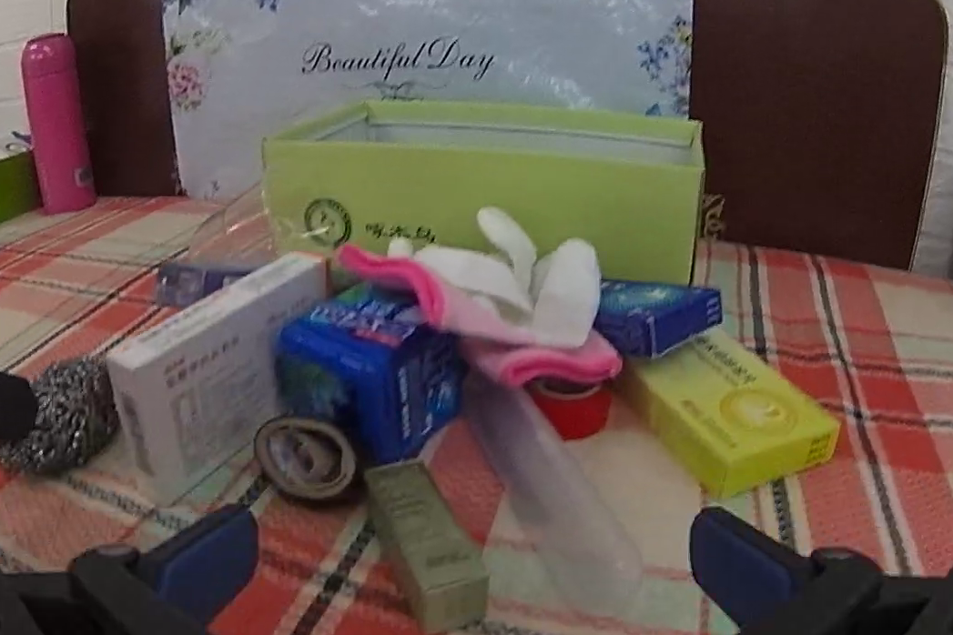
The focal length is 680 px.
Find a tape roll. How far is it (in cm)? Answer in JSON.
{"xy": [309, 462], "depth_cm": 24.9}
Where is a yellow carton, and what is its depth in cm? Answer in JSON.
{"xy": [732, 408], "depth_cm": 27.7}
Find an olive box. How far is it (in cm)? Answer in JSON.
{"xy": [427, 542], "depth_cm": 20.4}
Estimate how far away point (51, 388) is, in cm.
25.5
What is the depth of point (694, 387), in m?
0.29
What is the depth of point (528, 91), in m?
0.51
